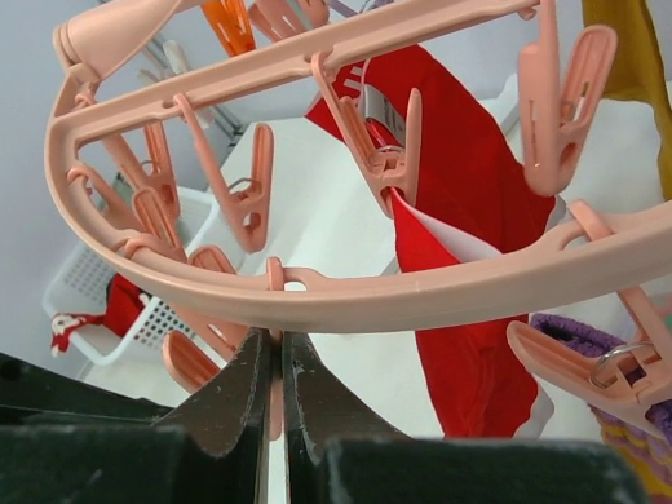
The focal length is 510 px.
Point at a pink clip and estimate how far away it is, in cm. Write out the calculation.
Pixel: (557, 111)
Opposite edges: (518, 87), (605, 83)
Size in the image = sqrt((605 - 518)^2 + (87 - 83)^2) = 87 px
Physical size ≈ 2.6 cm
Depth = focal length * physical size / size in the image = 510 * 2.6 / 87 = 15.2 cm
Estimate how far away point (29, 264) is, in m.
0.853
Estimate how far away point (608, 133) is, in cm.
50.4
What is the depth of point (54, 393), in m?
0.171
